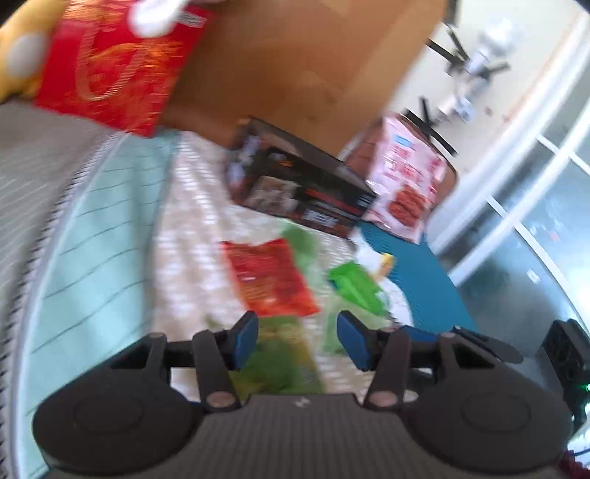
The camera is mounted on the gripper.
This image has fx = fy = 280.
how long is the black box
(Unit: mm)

Approximately 202 millimetres.

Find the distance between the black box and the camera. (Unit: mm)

Approximately 296 millimetres.

